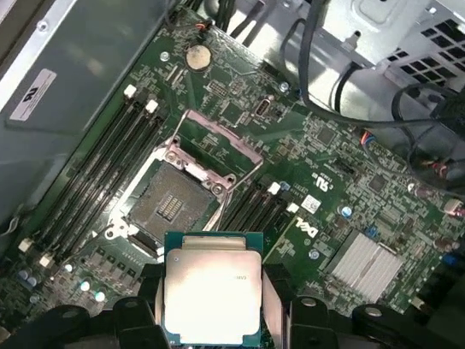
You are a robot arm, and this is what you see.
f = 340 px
Ignoring the half of the frame that the silver heatsink is missing from, which half remains to look at, left or right?
=> right
Suppose the frame gets spun around a half turn. Would the cpu then be to the left or right of the silver heatsink?
=> right
Considering only the square black-framed socket and the cpu, is the cpu in the foreground or the background?
=> the foreground
If you cropped rows off the top of the photo one at a time, which of the silver heatsink or the coin battery at [197, 56] would disappear first?
=> the coin battery
